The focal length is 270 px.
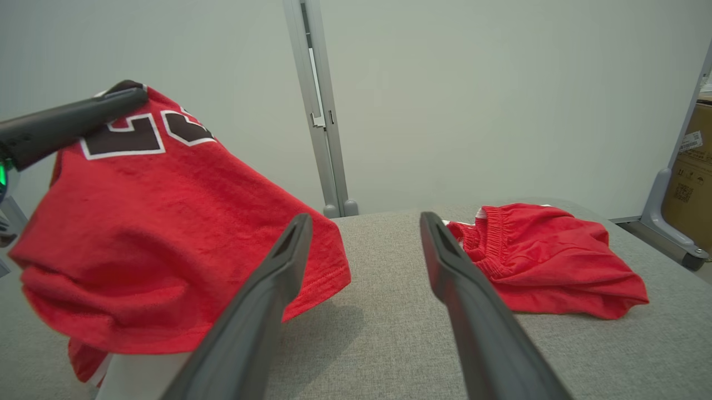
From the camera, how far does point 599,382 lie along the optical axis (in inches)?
7.58

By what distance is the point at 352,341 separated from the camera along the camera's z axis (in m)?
0.24

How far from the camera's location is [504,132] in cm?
56.5

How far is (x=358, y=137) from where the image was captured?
59.7 cm

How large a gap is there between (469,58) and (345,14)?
24.4 centimetres

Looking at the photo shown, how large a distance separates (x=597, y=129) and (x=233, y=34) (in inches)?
29.55

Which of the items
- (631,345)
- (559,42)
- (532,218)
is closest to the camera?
(631,345)

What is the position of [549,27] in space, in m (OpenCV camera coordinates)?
(0.342, -0.301, 0.471)

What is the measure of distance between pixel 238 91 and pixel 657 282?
690 mm

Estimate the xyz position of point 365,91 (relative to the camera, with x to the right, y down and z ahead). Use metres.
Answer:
(0.018, -0.214, 0.555)

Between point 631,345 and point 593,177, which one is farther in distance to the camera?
point 593,177

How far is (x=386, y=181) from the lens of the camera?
0.64 meters

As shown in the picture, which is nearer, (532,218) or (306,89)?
(532,218)

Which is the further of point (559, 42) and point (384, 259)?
point (559, 42)

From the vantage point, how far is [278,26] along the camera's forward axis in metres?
0.49

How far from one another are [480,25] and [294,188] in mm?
497

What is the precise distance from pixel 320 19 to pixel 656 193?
95.9cm

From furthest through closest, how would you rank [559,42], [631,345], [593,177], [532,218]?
[593,177], [559,42], [532,218], [631,345]

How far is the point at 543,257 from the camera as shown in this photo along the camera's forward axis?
0.27 metres

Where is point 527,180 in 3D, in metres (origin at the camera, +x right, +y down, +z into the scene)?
(0.387, -0.038, 0.615)

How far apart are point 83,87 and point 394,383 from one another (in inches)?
30.37

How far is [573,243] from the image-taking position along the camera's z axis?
257mm

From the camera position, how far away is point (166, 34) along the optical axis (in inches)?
19.51
